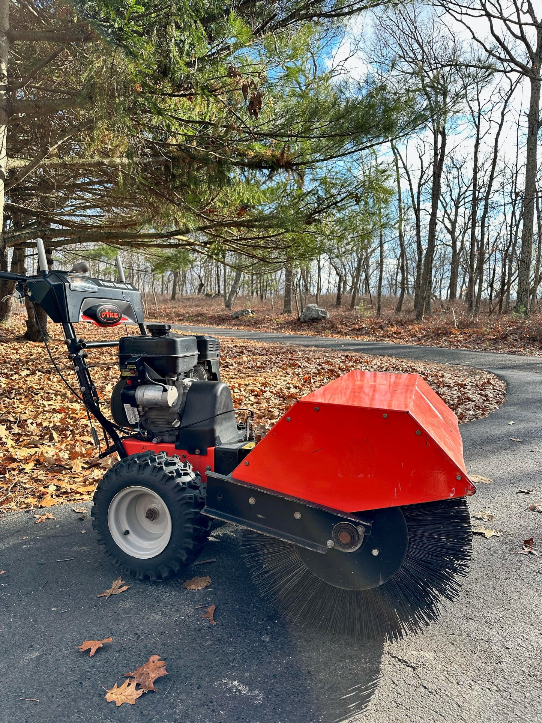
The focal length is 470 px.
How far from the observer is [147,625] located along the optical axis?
2.19m

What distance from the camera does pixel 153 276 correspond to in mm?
11469

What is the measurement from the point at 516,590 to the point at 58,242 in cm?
801

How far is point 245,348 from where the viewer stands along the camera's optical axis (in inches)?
492

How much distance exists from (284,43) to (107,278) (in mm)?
14350

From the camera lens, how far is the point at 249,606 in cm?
234

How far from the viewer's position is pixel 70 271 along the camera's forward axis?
2.74 metres

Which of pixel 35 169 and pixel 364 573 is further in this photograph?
pixel 35 169

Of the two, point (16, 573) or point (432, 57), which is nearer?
point (16, 573)

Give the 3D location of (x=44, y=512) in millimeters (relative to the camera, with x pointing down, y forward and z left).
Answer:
(1098, 3393, 1653)

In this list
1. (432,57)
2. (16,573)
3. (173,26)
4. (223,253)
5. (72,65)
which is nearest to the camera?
(16,573)

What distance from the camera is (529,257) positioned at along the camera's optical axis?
16734 millimetres

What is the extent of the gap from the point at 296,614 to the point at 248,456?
79 centimetres

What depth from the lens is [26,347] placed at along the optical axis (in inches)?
401

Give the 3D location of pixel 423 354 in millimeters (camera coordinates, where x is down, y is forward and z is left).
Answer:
(-179, 12359, -4040)

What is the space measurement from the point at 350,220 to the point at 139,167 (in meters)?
2.97

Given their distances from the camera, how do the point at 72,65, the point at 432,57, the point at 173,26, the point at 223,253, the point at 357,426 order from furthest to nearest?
the point at 432,57 → the point at 223,253 → the point at 72,65 → the point at 173,26 → the point at 357,426

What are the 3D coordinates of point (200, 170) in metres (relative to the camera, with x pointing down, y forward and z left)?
(-2.33, 5.70, 0.86)

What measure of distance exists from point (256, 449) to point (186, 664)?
934 mm

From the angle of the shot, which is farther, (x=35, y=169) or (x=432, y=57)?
(x=432, y=57)

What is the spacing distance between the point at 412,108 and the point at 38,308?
27.2ft

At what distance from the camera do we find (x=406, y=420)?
1902mm

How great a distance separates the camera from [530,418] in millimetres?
5965
